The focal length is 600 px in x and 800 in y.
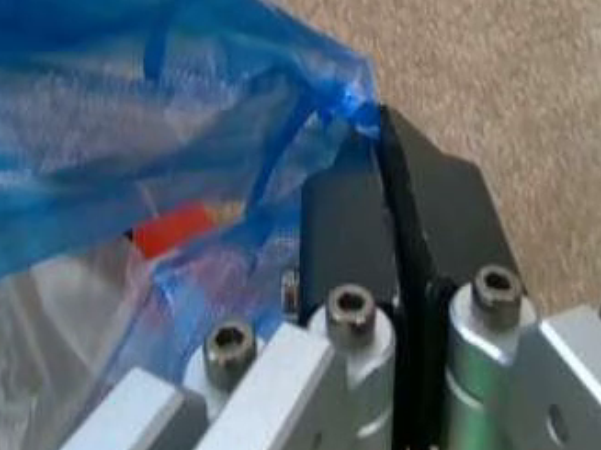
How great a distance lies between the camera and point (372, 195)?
0.11 meters

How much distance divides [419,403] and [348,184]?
3.3 cm

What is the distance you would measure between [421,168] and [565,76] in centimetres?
22.5

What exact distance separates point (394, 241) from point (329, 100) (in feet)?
0.12

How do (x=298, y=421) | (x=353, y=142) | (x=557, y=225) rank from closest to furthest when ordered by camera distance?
(x=298, y=421) → (x=353, y=142) → (x=557, y=225)

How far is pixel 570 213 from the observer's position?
28.7 centimetres

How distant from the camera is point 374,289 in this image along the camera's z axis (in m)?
0.10

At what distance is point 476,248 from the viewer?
0.325ft

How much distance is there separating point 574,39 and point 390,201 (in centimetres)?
23.7

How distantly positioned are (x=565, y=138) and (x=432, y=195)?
0.22 m

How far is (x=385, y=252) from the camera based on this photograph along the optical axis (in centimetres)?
10.1

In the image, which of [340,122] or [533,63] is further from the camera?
[533,63]

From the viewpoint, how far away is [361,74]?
0.435ft

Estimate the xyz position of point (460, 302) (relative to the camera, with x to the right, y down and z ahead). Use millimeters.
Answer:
(24, 9, 91)

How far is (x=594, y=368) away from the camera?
72 millimetres

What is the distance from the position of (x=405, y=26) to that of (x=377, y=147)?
232 millimetres

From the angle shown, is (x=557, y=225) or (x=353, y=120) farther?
(x=557, y=225)

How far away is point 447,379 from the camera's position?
0.10 meters

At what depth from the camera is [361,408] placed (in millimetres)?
87

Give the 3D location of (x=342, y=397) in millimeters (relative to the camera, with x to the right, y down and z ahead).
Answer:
(6, 17, 84)

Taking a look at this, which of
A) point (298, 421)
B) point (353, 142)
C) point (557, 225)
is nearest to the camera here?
point (298, 421)

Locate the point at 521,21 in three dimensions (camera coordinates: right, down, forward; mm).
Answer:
(121, -84, 318)

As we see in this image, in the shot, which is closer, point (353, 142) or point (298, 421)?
point (298, 421)
